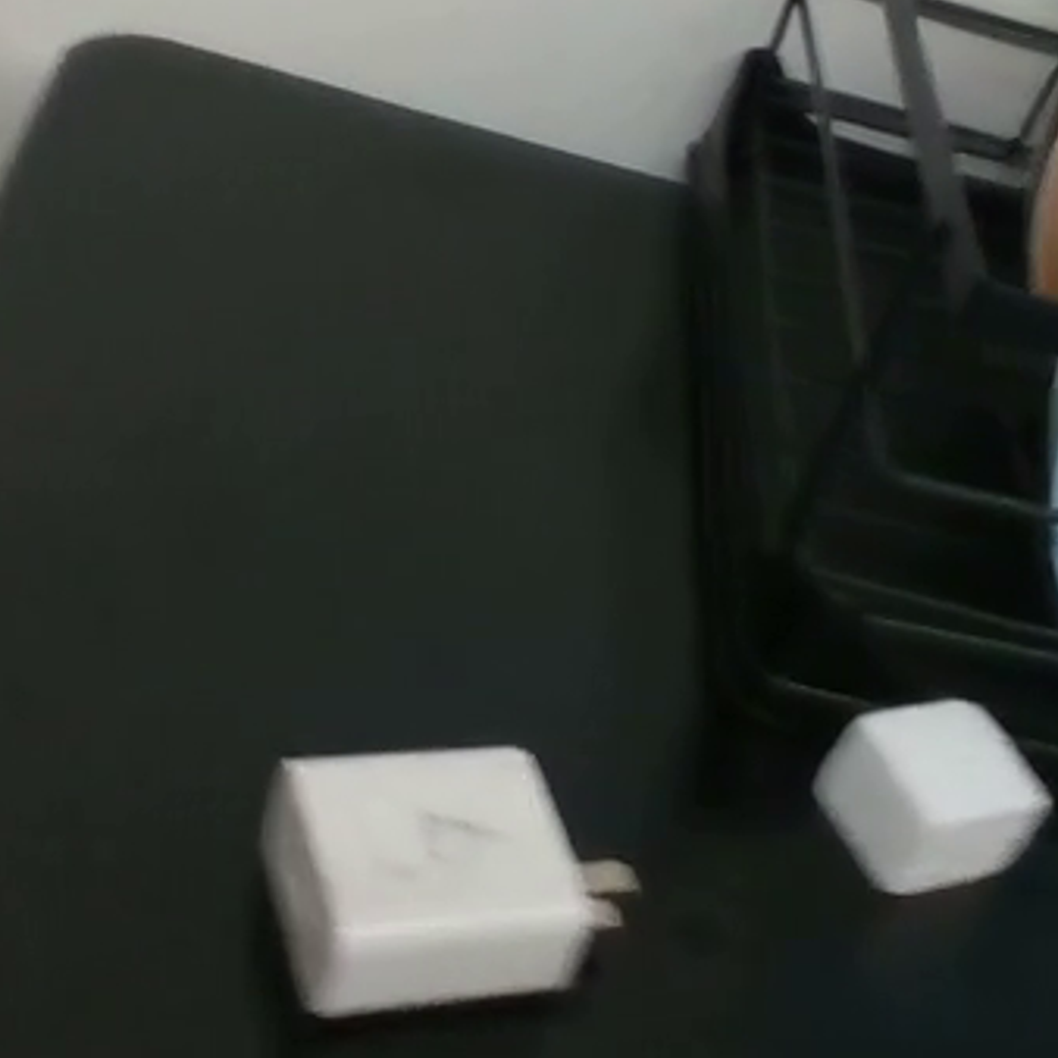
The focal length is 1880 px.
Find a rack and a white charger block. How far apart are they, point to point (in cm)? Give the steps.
Rack: pixel (874, 349), depth ≈ 46.7 cm
White charger block: pixel (931, 796), depth ≈ 43.7 cm
Offset across the image ≈ 10.7 cm
Depth offset = 46.7 - 43.7 = 3.0 cm
Total distance = sqrt(offset across the image^2 + depth offset^2) = sqrt(10.7^2 + 3.0^2) = 11.1 cm
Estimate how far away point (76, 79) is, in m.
0.638
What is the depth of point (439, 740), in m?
0.441
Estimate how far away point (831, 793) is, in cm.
45.8
